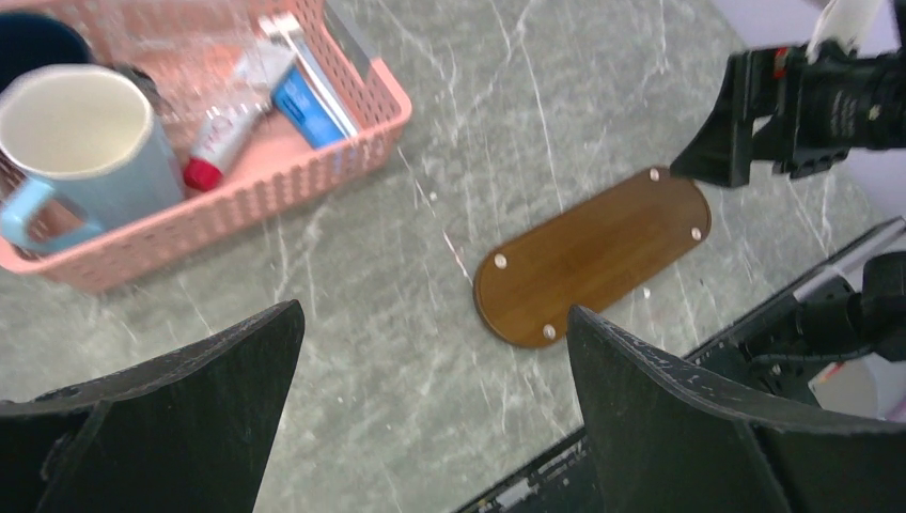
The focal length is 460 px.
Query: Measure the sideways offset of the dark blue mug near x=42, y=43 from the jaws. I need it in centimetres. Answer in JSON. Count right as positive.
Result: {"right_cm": -29.4}
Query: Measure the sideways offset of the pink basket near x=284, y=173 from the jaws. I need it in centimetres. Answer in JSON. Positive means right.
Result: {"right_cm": -12.3}
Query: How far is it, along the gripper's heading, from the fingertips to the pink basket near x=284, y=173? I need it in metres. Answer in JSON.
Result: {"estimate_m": 0.190}
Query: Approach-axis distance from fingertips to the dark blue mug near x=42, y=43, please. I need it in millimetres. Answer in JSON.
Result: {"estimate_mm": 248}
